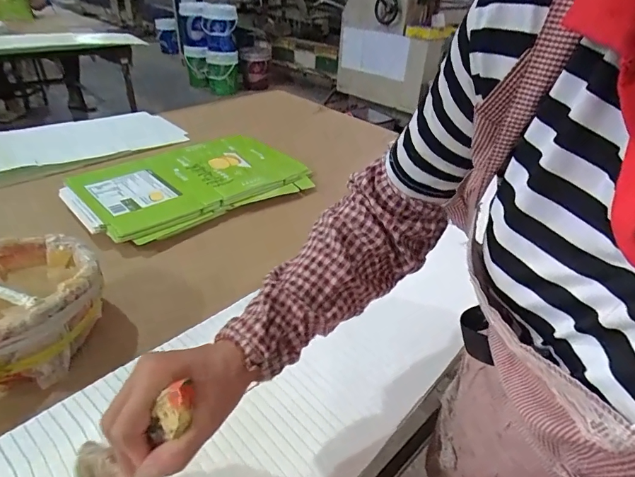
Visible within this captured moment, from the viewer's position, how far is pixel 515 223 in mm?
245

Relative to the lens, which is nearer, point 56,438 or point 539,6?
point 539,6

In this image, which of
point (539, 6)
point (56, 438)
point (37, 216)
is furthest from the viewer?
point (37, 216)

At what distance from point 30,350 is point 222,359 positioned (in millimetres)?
324

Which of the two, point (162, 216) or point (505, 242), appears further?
point (162, 216)

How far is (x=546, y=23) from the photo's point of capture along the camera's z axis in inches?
8.59

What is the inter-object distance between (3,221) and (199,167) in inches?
19.23

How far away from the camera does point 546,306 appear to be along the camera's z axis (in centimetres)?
22.9

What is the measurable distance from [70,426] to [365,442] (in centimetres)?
33.3

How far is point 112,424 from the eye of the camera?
0.923 ft

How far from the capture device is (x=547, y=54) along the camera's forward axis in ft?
0.729

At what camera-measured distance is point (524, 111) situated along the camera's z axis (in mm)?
239

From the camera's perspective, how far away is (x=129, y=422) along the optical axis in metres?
0.279

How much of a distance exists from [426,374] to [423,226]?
0.244 m

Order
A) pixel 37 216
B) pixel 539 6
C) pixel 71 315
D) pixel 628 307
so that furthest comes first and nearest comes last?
pixel 37 216 → pixel 71 315 → pixel 539 6 → pixel 628 307

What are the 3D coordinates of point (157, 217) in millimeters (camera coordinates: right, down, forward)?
(-319, -42, 807)

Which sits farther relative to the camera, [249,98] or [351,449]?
[249,98]

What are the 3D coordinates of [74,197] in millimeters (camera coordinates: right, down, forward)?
(-516, -86, 862)

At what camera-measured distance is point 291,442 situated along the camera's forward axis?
0.459 m

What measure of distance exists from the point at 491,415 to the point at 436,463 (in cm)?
15.2

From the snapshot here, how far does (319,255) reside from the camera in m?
0.384

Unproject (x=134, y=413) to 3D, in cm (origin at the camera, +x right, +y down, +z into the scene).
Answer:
(-12.6, 12.1, 28.1)
